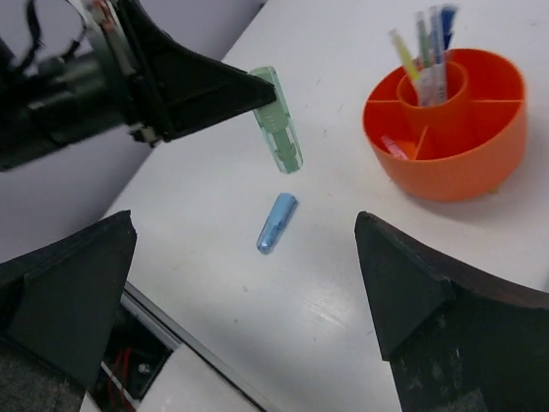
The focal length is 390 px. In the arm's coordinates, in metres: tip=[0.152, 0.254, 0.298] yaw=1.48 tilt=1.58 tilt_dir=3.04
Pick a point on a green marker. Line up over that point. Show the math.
Green marker: at (273, 116)
Going straight down, the gripper lands at: (424, 380)
Offset right in the picture ≈ -0.022 m
Offset up in the picture ≈ 0.141 m
Picture right, in the arm's axes = (cos(yaw), sin(yaw)) = (cos(1.48), sin(1.48)) = (0.091, 0.996)
Picture up, in the arm's axes = (-sin(yaw), cos(yaw)) = (-0.996, 0.091)
Move = offset right × picture right + offset up × picture up = -0.022 × (0.091, 0.996) + 0.141 × (-0.996, 0.091) = (-0.142, -0.009) m
Goal = tip + move = (0.152, 0.254) + (-0.142, -0.009) = (0.010, 0.245) m
Length of the move = √((-0.142)² + (-0.009)²) = 0.142 m
Lined up already (within 0.02 m)? 0.142 ≥ 0.02, so no
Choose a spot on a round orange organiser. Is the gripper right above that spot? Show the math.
Round orange organiser: at (471, 134)
Going straight down, the gripper lands at: (424, 380)
Offset right in the picture ≈ 0.111 m
Offset up in the picture ≈ 0.191 m
Picture right, in the arm's axes = (cos(yaw), sin(yaw)) = (cos(1.48), sin(1.48)) = (0.091, 0.996)
Picture up, in the arm's axes = (-sin(yaw), cos(yaw)) = (-0.996, 0.091)
Move = offset right × picture right + offset up × picture up = 0.111 × (0.091, 0.996) + 0.191 × (-0.996, 0.091) = (-0.180, 0.128) m
Goal = tip + move = (0.152, 0.254) + (-0.180, 0.128) = (-0.028, 0.382) m
Length of the move = √((-0.180)² + 0.128²) = 0.221 m
Lined up (within 0.02 m)? 0.221 ≥ 0.02, so no
